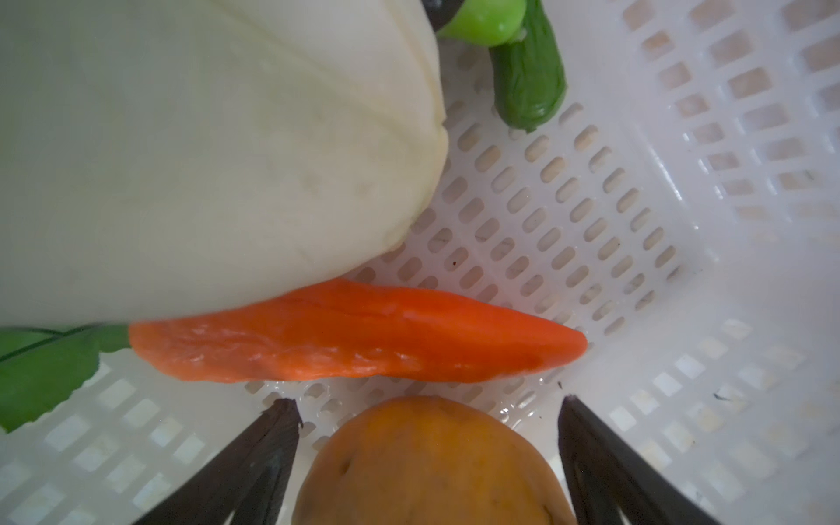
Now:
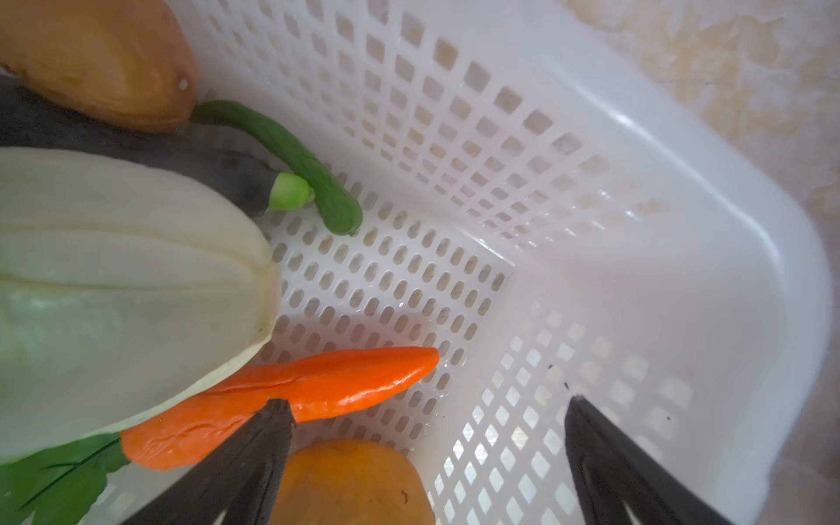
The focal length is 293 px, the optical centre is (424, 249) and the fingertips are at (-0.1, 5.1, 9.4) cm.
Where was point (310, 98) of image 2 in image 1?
out of view
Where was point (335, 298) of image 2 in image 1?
[458, 220]
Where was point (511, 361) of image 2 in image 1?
[667, 381]
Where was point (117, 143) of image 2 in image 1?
out of view
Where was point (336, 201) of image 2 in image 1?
[541, 58]
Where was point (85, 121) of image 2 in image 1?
out of view
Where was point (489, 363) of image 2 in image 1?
[625, 373]
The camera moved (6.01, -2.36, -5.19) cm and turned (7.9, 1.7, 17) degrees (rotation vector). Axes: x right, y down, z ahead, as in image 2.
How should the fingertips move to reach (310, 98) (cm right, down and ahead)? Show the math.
Same point in image 1: out of view, so can't triangulate
Depth by eye ≈ 13.7 cm
Right of the camera ≈ -5.4 cm
Down from the camera ≈ -6.6 cm
From the fingertips = (right, down, depth) - fingertips = (-5.4, -6.6, 13.7) - (-0.1, 5.1, 9.4) = (-5.3, -11.7, 4.3) cm
Between the fingers? no
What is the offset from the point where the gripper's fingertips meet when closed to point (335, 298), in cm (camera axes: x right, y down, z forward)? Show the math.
Same point in image 1: (458, 220)
Lens distortion: small
With the camera's turn undone = (458, 220) rotated by (-7.9, -1.7, -17) degrees = (445, 253)
Shift in x = 445 - 335 = 110 px
Pixels from centre = 445 - 424 = 21 px
Depth = (focal length · move right - pixels from centre · move ahead) / shift = (293 · 6.01 - 21 · (-5.19)) / 110 = (1760.93 - (-108.99)) / 110 = 1869.92 / 110 = 17.0 cm
Right of the camera ≈ -5.2 cm
Down from the camera ≈ 2.6 cm
From the fingertips = (right, down, depth) - fingertips = (-5.2, 2.6, 17.0) - (-0.1, 5.1, 9.4) = (-5.1, -2.5, 7.6) cm
Between the fingers? no
